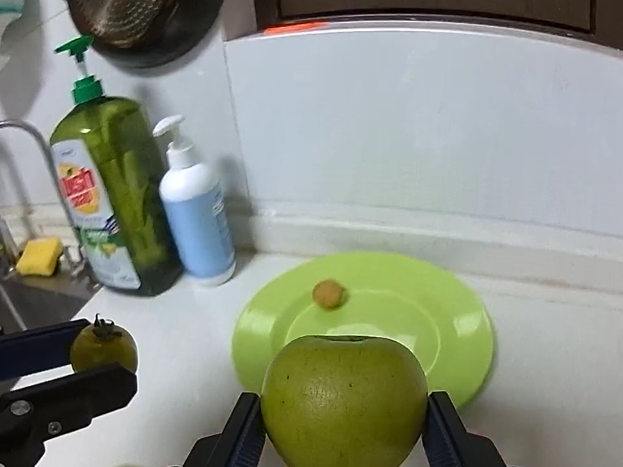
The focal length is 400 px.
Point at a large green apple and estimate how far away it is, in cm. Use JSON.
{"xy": [342, 401], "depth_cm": 9.8}
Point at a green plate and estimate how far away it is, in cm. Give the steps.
Pixel: (403, 299)
Opposite edges: (239, 316), (492, 334)
Size in the image = √((492 − 239)² + (334 − 316)²) = 254 px
Real size ≈ 22.1 cm
Depth = focal length × real size / size in the image = 400 × 22.1 / 254 = 34.8 cm
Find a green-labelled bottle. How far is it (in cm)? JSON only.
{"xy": [108, 161], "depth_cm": 31.6}
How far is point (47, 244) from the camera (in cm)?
51.4
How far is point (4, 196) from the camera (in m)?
0.578
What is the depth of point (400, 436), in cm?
10.1
